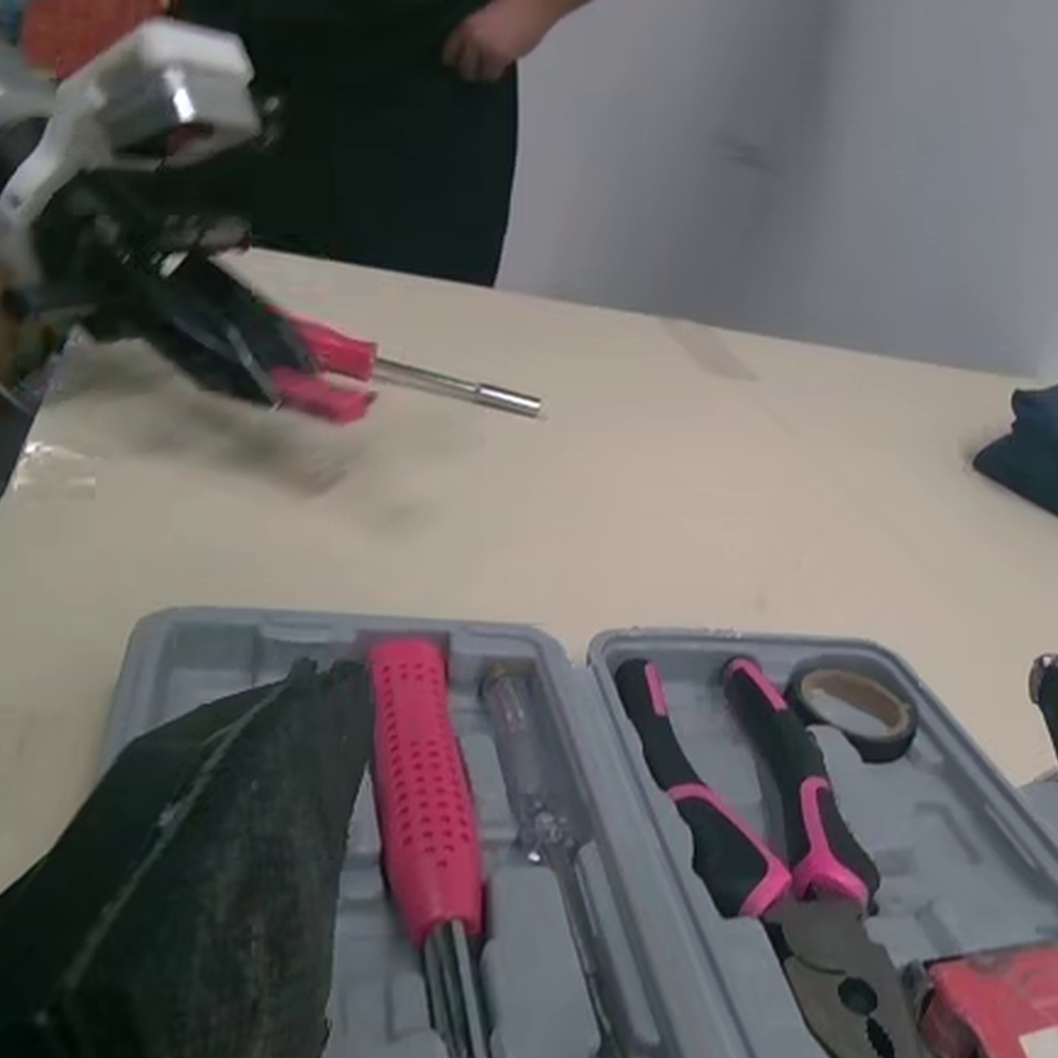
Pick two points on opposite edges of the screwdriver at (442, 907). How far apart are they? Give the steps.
Real size ≈ 1.8 cm
Edges: (400, 913), (482, 902)
Apparent size = √((482 - 400)² + (913 - 902)²) = 83 px
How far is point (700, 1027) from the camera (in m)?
0.199
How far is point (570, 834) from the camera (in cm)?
24.2
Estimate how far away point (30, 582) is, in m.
0.295
